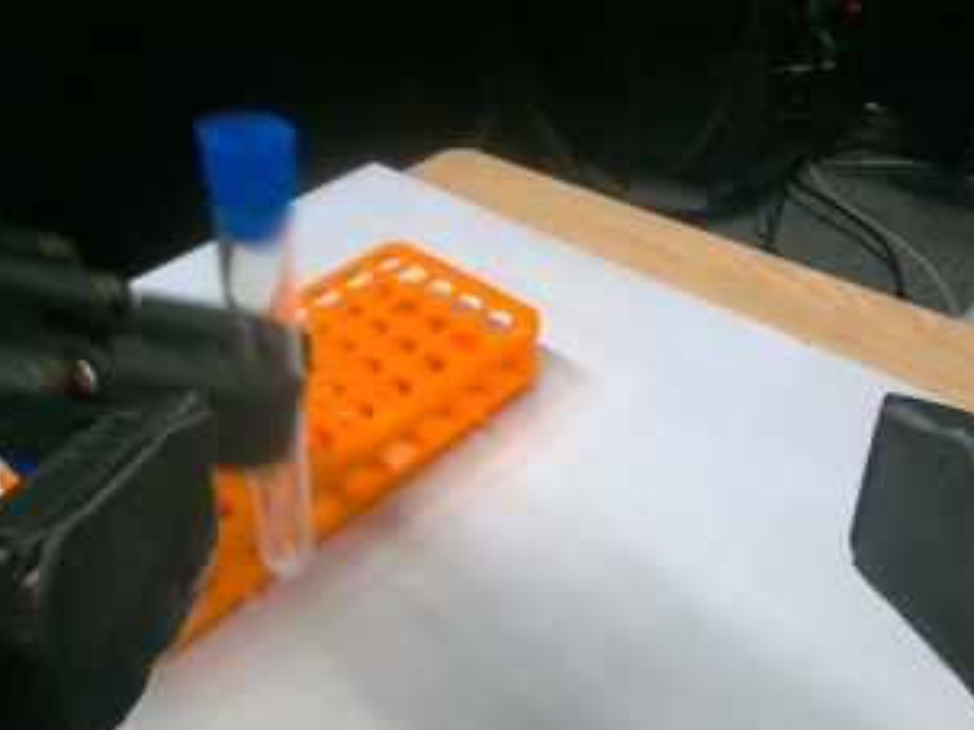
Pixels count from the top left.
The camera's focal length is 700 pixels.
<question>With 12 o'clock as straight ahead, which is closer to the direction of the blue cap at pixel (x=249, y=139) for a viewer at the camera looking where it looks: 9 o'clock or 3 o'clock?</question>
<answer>9 o'clock</answer>
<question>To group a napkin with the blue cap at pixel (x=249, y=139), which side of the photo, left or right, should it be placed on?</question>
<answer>left</answer>
